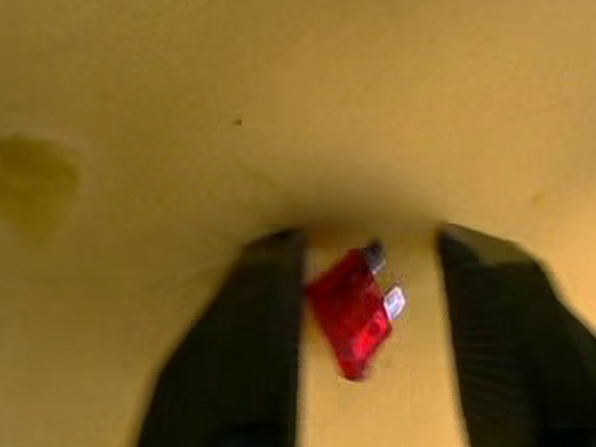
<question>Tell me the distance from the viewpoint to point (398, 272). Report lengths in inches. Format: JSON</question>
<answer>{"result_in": 3.9}</answer>
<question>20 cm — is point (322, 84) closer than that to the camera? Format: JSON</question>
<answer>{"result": true}</answer>
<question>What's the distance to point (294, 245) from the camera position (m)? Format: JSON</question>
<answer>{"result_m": 0.088}</answer>
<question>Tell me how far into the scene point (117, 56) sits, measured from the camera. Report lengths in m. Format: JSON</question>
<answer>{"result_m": 0.072}</answer>
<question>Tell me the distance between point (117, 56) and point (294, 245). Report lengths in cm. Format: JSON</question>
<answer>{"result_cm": 3.6}</answer>
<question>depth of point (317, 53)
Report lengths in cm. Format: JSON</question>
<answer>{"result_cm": 8.1}</answer>
